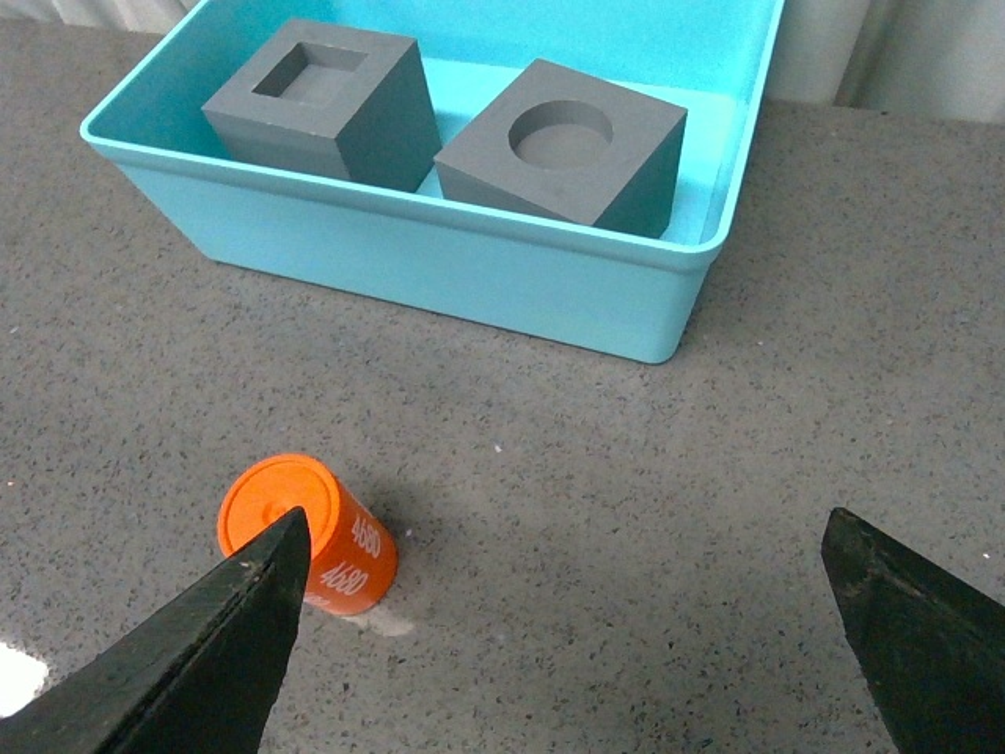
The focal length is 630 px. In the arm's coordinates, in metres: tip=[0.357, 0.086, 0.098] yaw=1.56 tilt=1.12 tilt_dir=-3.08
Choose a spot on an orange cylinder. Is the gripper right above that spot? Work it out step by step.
Orange cylinder: pixel (354, 553)
Where the gripper would land: (579, 691)
Gap right in the picture ~ -0.080 m
Gap up in the picture ~ 0.039 m
Picture right, in the arm's axes = (cos(yaw), sin(yaw)) = (cos(1.56), sin(1.56)) = (0.011, 1.000)
Picture up, in the arm's axes = (-sin(yaw), cos(yaw)) = (-1.000, 0.011)
Move = gap right * picture right + gap up * picture up = -0.080 * (0.011, 1.000) + 0.039 * (-1.000, 0.011) = (-0.040, -0.080) m
Target = tip + move = (0.357, 0.086) + (-0.040, -0.080) = (0.317, 0.006) m
Distance to move = sqrt((-0.040)**2 + (-0.080)**2) = 0.089 m
Lined up (within 0.02 m)? 0.089 >= 0.02, so no
